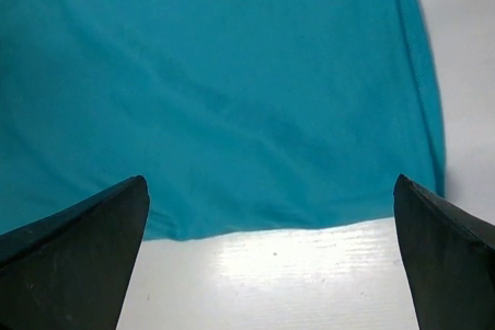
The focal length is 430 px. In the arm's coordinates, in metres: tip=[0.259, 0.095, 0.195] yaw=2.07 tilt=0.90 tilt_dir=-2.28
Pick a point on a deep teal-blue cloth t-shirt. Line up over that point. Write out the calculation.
Deep teal-blue cloth t-shirt: at (210, 36)
Spot straight below the gripper: (379, 148)
Gap right in the image ~ -0.143 m
Gap up in the image ~ 0.091 m
Image right, in the arm's axes = (cos(yaw), sin(yaw)) = (cos(2.07), sin(2.07)) = (-0.479, 0.878)
Image up, in the arm's axes = (-sin(yaw), cos(yaw)) = (-0.878, -0.479)
Move = gap right * image right + gap up * image up = -0.143 * (-0.479, 0.878) + 0.091 * (-0.878, -0.479) = (-0.011, -0.169) m
Goal = tip + move = (0.259, 0.095) + (-0.011, -0.169) = (0.248, -0.074) m
Length of the move = sqrt((-0.011)**2 + (-0.169)**2) = 0.169 m
Lined up before the move (within 0.02 m)? 0.169 >= 0.02, so no
